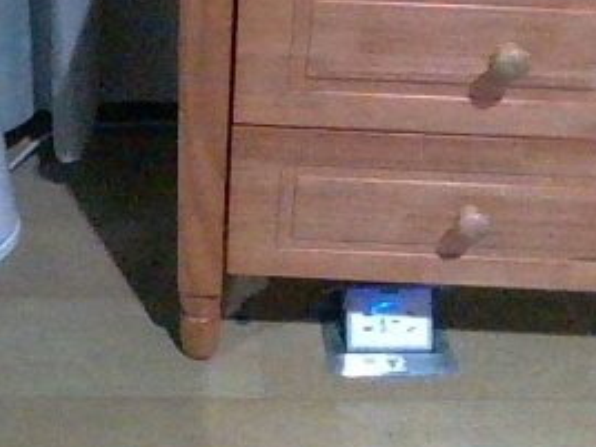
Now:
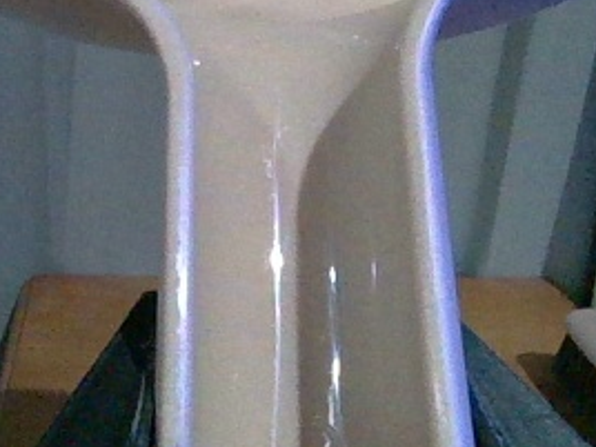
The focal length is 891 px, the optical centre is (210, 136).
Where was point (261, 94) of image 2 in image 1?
out of view
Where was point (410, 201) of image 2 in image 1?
moved
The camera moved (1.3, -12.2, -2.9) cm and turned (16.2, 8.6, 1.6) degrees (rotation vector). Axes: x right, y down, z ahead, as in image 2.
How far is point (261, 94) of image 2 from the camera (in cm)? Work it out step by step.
Match in image 1: out of view, so can't triangulate
Depth: about 11.0 cm
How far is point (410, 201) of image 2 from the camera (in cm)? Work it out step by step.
Match in image 1: it moved, so can't triangulate
Depth: about 8.2 cm
